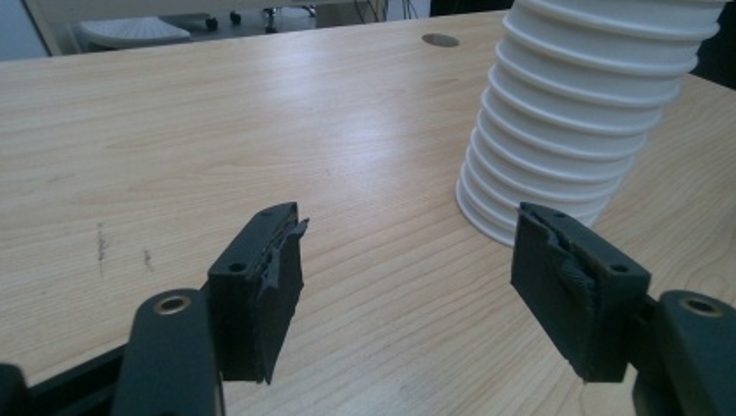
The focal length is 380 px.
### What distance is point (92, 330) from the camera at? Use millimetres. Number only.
169

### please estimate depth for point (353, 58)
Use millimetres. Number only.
424

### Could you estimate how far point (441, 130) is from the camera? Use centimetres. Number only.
33

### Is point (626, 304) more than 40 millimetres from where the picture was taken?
yes

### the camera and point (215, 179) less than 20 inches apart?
yes

